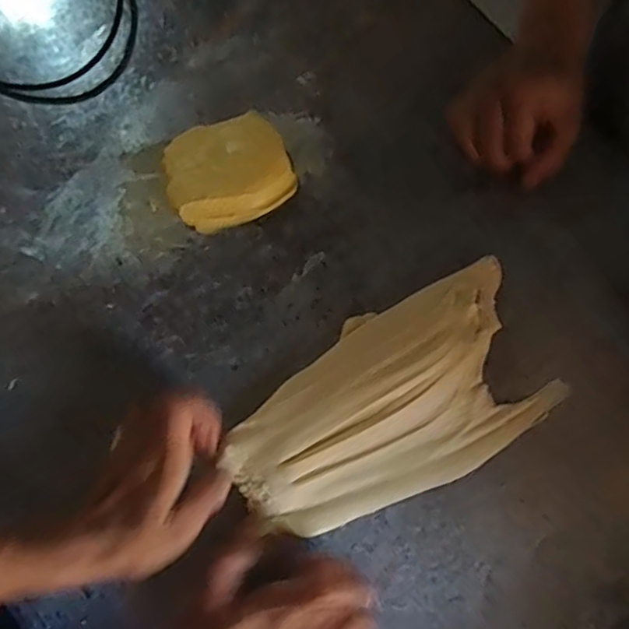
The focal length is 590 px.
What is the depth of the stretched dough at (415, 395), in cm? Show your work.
Opposite edges: (221, 466), (497, 311)
Physical size ≈ 25.0 cm
Size in pixels = sqrt((497 - 221)^2 + (466 - 311)^2) = 317 px
Distance from the camera = focal length * physical size / size in pixels = 590 * 25.0 / 317 = 46.5 cm
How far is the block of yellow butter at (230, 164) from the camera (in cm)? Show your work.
Opposite edges: (166, 192), (289, 155)
Physical size ≈ 11.0 cm
Size in pixels = sqrt((289 - 166)^2 + (192 - 155)^2) = 128 px
Distance from the camera = focal length * physical size / size in pixels = 590 * 11.0 / 128 = 50.7 cm
